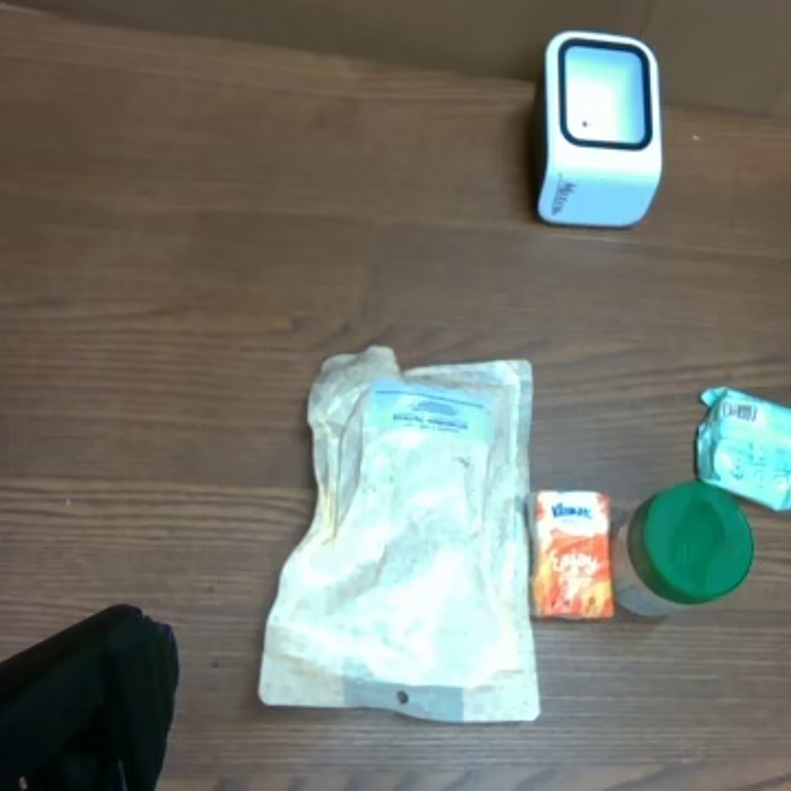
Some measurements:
How far ahead of the fingertips, along the gripper's axis, is the bottle, in cm?
Answer:
24.5
What left-right shift would put the TCP in line with the bottle, in cm? Positive means right.
Answer:
9.9
Quick sanity check: is the pale pouch at (398, 633) closer than 10 cm to the end effector tips?
Answer:
no
